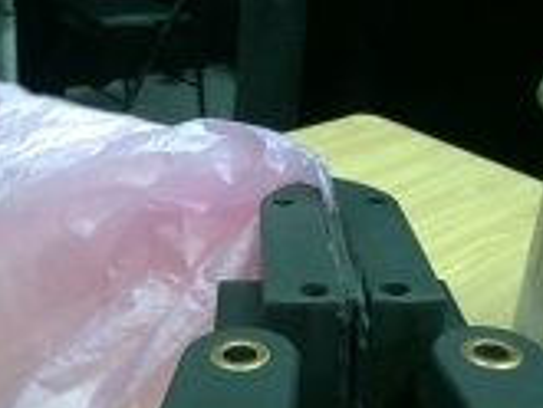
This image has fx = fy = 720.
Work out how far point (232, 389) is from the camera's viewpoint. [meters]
0.07 metres
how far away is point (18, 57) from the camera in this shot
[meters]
2.35 metres
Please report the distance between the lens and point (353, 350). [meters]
0.09 metres
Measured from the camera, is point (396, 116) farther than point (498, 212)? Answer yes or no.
Yes
